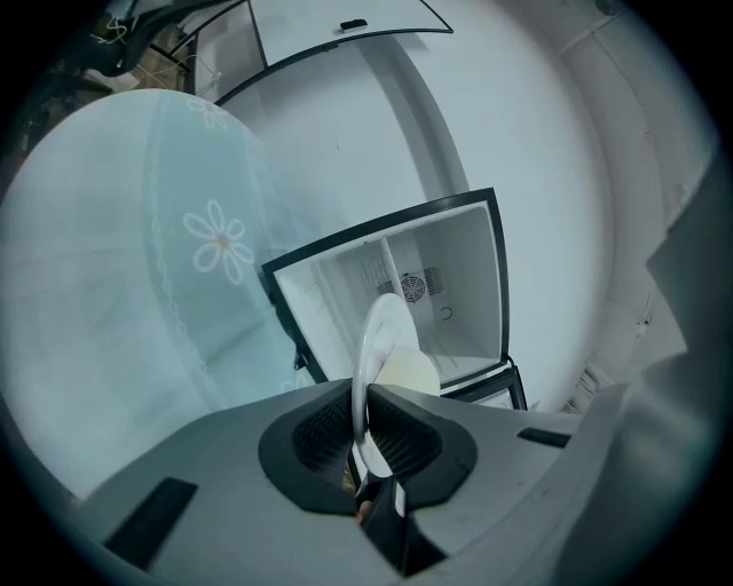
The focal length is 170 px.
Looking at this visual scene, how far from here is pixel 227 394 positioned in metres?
0.173

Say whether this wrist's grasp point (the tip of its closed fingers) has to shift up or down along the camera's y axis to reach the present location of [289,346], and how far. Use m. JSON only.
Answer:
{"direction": "down", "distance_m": 0.059}

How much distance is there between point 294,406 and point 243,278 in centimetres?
29.0

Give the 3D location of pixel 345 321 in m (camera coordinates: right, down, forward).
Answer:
(-0.069, 0.091, 0.551)

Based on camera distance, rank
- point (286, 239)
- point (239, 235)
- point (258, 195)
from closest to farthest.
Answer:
1. point (239, 235)
2. point (258, 195)
3. point (286, 239)

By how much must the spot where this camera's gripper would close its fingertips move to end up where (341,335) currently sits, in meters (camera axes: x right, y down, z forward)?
(-0.085, 0.080, 0.412)

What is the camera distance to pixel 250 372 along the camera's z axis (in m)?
0.225

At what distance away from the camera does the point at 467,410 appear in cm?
6.2

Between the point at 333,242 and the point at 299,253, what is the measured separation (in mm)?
65

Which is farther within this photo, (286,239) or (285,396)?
(286,239)

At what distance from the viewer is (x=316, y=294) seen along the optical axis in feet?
1.437

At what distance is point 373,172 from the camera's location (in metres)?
0.740

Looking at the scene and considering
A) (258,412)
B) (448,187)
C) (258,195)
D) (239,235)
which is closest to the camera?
(258,412)

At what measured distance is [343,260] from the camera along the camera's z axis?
501mm

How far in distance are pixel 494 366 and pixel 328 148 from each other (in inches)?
43.22

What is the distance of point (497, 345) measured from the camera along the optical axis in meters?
0.344

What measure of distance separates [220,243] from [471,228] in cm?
47.5

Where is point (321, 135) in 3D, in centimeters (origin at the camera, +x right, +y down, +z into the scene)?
(-23.0, -79.9, 68.1)

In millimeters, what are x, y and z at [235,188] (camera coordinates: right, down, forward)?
(-286, -229, 289)

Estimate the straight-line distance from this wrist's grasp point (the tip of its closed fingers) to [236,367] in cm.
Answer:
22.6

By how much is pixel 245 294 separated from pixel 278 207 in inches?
13.49

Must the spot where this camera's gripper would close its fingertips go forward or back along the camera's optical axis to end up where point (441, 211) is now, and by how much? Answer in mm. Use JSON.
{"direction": "forward", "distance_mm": 153}

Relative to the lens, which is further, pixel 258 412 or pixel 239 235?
pixel 239 235

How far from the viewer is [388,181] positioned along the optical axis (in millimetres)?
752

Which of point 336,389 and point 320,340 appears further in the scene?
point 320,340

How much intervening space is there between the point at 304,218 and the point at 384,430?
749 mm

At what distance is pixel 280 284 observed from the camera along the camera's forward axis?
1.008ft
